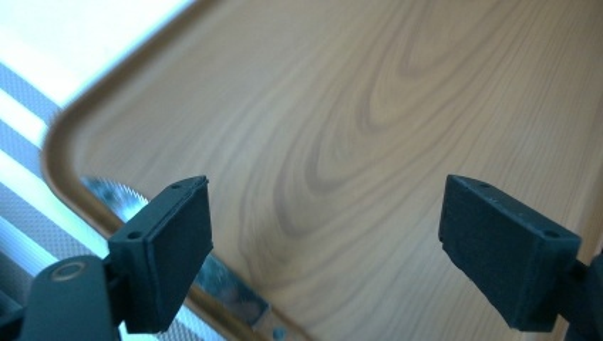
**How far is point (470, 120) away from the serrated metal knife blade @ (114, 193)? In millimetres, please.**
205 mm

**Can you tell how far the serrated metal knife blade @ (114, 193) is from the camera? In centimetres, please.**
14.9 cm

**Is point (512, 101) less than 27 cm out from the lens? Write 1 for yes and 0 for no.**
1

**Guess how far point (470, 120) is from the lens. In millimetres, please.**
192 mm

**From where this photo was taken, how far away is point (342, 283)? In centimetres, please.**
15.4 cm

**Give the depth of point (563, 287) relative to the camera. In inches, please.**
2.5 in

